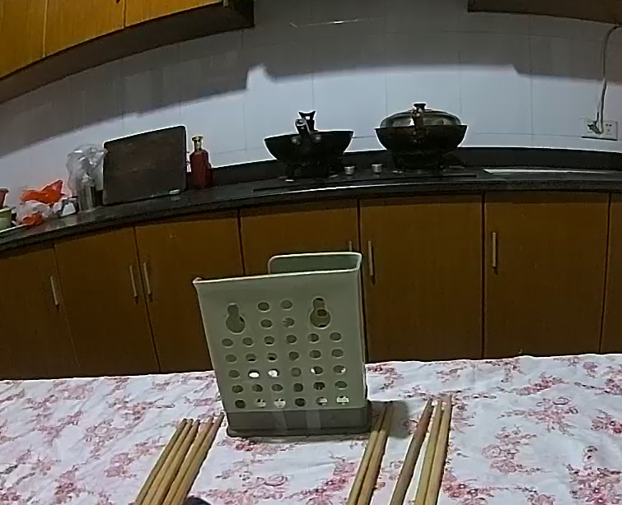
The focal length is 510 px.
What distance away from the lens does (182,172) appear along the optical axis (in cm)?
215.1

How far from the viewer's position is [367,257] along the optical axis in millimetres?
1568

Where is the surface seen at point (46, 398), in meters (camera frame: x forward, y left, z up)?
(0.560, 0.343, -0.158)

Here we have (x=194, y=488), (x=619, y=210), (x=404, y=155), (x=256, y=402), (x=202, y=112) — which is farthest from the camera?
(x=202, y=112)

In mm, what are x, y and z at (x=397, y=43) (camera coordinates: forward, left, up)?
(1974, -309, 886)

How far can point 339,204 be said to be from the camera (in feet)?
5.097

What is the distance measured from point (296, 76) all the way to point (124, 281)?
1.061 meters

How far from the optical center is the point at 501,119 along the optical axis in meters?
1.950

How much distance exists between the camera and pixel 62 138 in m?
2.282

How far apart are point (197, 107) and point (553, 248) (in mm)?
1570

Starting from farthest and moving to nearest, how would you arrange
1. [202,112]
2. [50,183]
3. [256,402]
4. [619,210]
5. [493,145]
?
[50,183], [202,112], [493,145], [619,210], [256,402]

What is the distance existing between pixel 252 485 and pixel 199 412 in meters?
0.147

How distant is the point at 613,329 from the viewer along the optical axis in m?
1.472

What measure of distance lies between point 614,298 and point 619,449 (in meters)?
1.353

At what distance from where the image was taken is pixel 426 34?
6.386ft

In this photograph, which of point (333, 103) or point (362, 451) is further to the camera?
point (333, 103)

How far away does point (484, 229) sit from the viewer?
1.491 meters

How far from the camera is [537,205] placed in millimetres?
1450

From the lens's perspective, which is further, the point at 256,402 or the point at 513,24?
the point at 513,24

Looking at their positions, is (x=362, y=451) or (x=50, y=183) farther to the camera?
(x=50, y=183)

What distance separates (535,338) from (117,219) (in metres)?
1.476

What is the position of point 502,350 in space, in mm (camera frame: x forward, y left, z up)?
(1551, -623, -315)

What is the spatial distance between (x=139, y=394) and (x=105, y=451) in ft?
0.395
